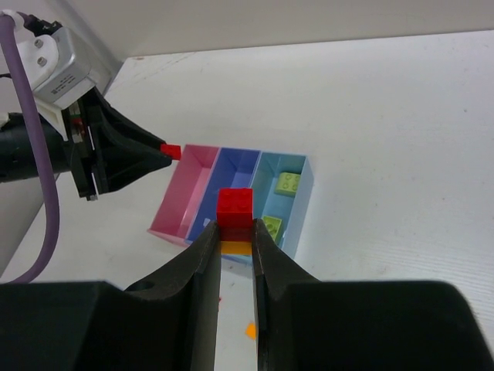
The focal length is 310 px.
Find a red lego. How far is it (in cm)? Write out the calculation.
Pixel: (234, 210)
Endpoints: (235, 188), (235, 227)
Size in the image = 227 - 188 = 39 px
Actual size ~ 1.8 cm
Depth = focal length * actual size / size in the image = 310 * 1.8 / 39 = 14.3 cm
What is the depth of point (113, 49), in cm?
87.5
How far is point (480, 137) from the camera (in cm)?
43.7
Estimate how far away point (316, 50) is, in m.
0.626
